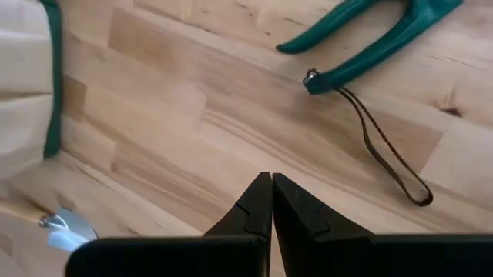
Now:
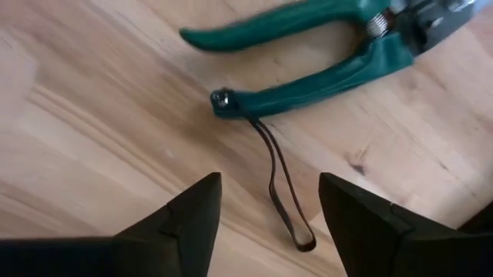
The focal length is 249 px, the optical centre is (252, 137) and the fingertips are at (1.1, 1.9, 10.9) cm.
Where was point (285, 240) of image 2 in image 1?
[399, 198]
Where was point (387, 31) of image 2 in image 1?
out of view
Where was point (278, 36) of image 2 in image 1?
[336, 28]
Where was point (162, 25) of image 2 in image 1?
[267, 51]
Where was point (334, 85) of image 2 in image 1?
[388, 44]
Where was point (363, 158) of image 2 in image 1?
[452, 100]
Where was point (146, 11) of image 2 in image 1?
[257, 47]
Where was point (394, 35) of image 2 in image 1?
out of view
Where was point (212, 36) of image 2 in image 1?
[292, 42]
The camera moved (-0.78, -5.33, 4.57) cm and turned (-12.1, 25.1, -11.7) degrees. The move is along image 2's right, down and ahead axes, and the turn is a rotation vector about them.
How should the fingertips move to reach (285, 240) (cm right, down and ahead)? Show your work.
Same point in image 1: (399, 198)
Lens distortion: small
Corrected for the turn = (399, 198) rotated by (12.1, -25.1, 11.7) degrees = (266, 153)
Parallax in y = 153 - 240 = -87 px
Pixels from centre = 153 - 137 = 16 px
Depth = (focal length * move down - pixels from centre * move ahead) / parallax = (249 * (-5.33) - 16 * 4.57) / (-87) = (-1327.17 - 73.12) / (-87) = -1400.29 / (-87) = 16.1 cm
Right of the camera = (x - centre x) * depth / focal length = (285 - 252) * 16.1 / 249 = 2.1 cm
Down from the camera = (y - centre y) * depth / focal length = (240 - 137) * 16.1 / 249 = 6.7 cm
Offset = (right, down, depth) - fingertips = (2.1, 6.7, 16.1) - (1.1, 1.9, 10.9) = (1.0, 4.8, 5.2) cm
Is that point where the fingertips would close? no
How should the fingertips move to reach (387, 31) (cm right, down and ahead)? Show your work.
Same point in image 1: out of view, so can't triangulate
Estimated depth ~ 11.0 cm
Right of the camera ~ 6.1 cm
Down from the camera ~ -4.8 cm
Offset = (right, down, depth) - fingertips = (6.1, -4.8, 11.0) - (1.1, 1.9, 10.9) = (5.0, -6.7, 0.1) cm
Is that point where the fingertips would close? no
